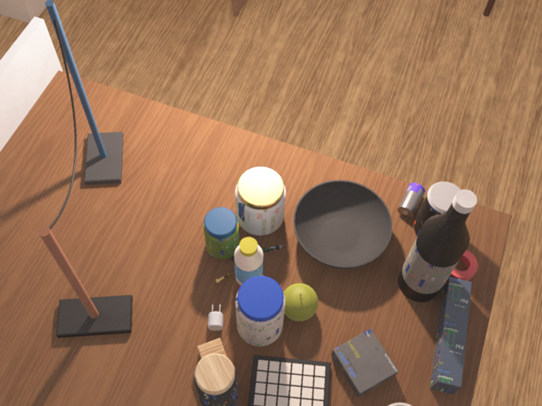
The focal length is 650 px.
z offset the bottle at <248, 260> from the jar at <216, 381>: 152 mm.
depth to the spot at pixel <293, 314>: 1093 mm.
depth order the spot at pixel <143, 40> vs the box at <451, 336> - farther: The spot at pixel <143, 40>.
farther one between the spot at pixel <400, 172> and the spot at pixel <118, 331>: The spot at pixel <400, 172>.
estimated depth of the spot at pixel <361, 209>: 1230 mm.
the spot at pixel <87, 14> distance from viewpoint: 2718 mm.
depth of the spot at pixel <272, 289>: 1019 mm.
